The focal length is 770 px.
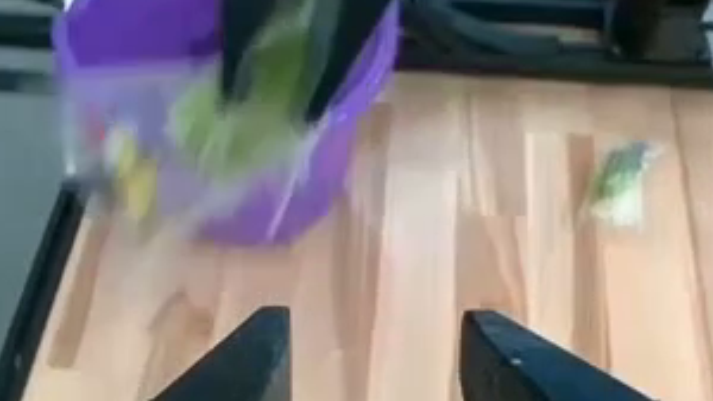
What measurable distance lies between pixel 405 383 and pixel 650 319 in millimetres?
143

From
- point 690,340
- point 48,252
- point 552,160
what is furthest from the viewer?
point 552,160

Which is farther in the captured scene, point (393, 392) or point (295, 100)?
point (393, 392)

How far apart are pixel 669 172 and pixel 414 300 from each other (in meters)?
0.187

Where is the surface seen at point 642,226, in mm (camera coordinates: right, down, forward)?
(172, 16, 473)

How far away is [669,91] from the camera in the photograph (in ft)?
1.751

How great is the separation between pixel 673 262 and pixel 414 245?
0.496ft

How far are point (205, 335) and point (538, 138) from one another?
0.247 metres

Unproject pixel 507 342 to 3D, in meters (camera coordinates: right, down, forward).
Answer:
(0.018, 0.017, 0.095)

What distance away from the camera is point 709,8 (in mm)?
530

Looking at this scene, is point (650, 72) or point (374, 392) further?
point (650, 72)

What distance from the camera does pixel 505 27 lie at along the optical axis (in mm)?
564

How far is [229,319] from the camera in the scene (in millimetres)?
436

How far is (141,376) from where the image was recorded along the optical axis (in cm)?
41.7

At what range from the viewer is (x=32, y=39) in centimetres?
54.7

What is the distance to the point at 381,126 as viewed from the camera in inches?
20.34

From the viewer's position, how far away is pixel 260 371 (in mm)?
82

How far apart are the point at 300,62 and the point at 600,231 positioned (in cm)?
39.7

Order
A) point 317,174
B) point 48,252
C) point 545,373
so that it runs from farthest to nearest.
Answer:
point 48,252 > point 317,174 > point 545,373

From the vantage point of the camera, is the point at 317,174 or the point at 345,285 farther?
the point at 345,285

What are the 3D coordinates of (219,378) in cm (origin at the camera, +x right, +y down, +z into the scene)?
(-1.4, 1.9, 8.1)

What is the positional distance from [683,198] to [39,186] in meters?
1.302

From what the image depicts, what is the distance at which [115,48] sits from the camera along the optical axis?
1.350 ft
